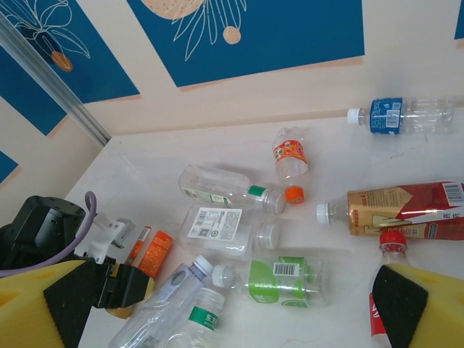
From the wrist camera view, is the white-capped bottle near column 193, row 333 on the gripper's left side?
Yep
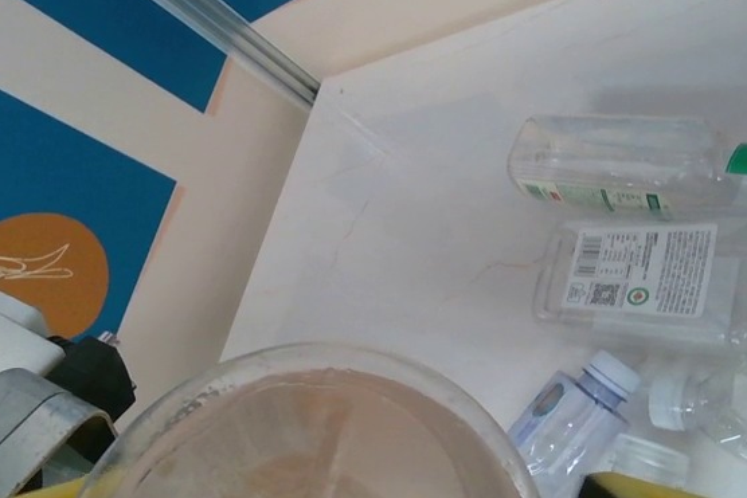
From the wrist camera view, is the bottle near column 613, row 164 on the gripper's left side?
Nope
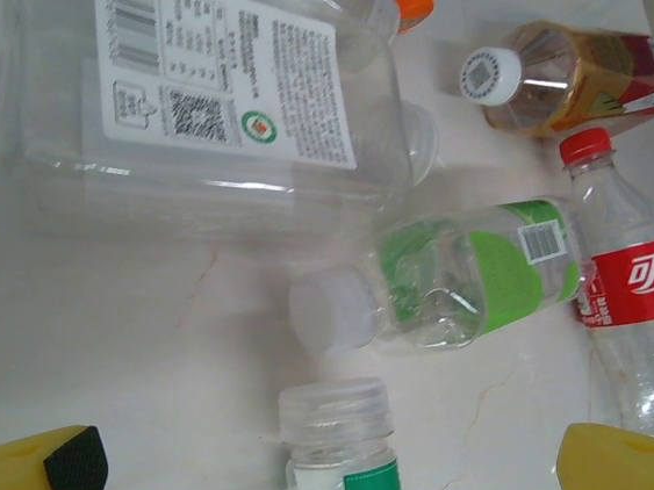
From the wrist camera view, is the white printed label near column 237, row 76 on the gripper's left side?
Yep
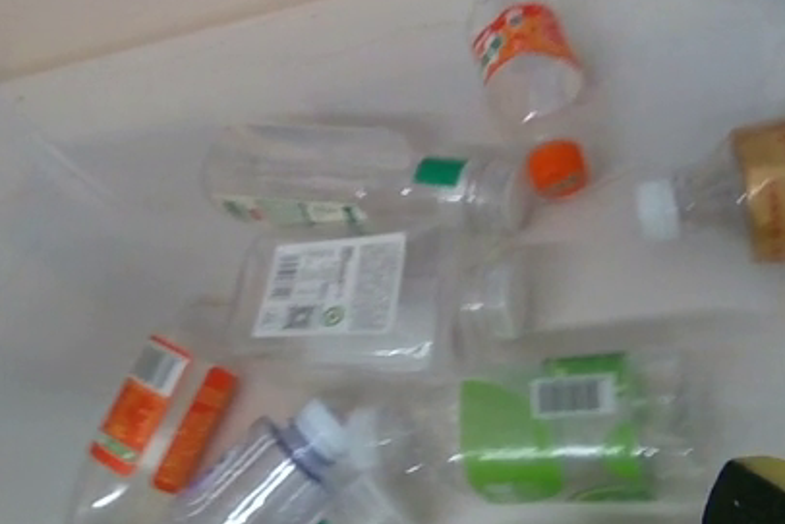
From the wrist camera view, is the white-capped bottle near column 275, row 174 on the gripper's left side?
Yep
